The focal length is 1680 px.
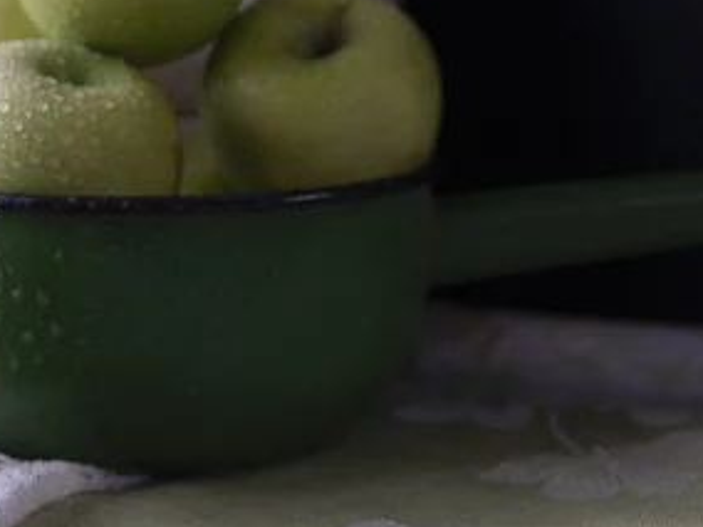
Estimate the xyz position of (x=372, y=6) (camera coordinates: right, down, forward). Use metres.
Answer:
(0.01, -0.11, 0.72)

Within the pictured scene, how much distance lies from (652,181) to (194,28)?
0.23 m

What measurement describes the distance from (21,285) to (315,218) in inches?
4.7

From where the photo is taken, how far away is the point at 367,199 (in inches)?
26.9

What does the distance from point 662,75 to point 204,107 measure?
0.29 meters

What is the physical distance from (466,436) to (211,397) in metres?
0.15

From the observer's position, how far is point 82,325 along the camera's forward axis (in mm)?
651

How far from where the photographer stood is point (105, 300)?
65cm

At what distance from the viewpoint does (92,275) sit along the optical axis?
644mm

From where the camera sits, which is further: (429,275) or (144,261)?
(429,275)

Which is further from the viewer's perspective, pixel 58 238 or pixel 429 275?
pixel 429 275

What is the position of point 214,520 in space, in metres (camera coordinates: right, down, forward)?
(-0.05, 0.10, 0.63)

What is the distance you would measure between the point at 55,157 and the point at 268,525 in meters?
0.16

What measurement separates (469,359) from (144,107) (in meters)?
0.26

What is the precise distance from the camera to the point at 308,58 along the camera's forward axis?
0.71 metres

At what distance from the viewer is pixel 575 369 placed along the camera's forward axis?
0.82 metres

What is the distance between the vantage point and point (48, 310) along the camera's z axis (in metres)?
0.65

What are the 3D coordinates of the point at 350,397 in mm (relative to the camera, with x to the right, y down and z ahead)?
(-1, 56, 706)

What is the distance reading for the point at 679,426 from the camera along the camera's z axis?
2.53 ft

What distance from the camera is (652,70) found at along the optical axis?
887 mm

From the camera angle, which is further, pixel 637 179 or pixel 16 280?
pixel 637 179
